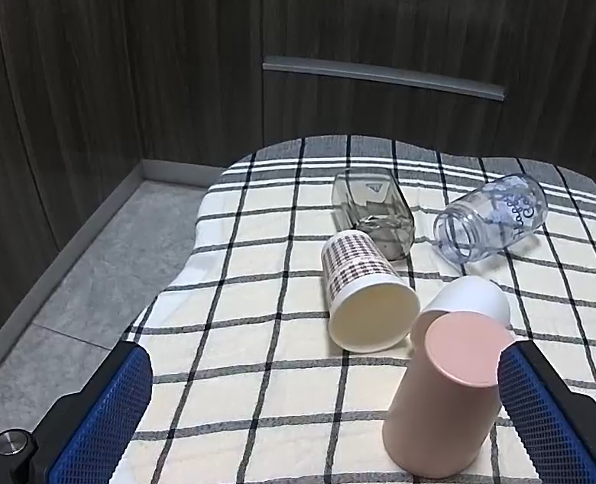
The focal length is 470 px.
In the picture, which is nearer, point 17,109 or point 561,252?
point 561,252

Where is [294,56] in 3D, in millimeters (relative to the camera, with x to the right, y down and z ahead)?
(-12, -451, 1083)

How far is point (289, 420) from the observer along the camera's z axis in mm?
332

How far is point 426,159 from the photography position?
0.63 m

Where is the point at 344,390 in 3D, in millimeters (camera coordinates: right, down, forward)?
(36, 117, 354)

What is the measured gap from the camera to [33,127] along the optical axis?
873 mm

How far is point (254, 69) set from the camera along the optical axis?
3.706 ft

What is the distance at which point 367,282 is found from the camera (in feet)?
1.14

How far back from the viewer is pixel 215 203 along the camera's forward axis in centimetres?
54.2

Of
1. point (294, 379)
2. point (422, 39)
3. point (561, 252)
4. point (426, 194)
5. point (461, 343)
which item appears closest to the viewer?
point (461, 343)

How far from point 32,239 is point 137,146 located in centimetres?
50.5

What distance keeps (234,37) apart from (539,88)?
29.99 inches

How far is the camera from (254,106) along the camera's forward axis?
119.6 cm

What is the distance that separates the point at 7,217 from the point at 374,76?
0.89 m

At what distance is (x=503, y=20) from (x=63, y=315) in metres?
1.24

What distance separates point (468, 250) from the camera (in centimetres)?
43.6

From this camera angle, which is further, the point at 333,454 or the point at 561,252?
the point at 561,252

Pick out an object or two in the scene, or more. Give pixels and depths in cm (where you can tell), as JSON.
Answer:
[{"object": "patterned paper cup", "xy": [369, 292], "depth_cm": 34.7}, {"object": "white cup", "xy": [472, 300]}, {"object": "pink cup", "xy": [445, 399], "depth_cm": 24.4}, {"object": "clear bottle", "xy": [491, 217]}, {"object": "grey glass", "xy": [374, 210]}]
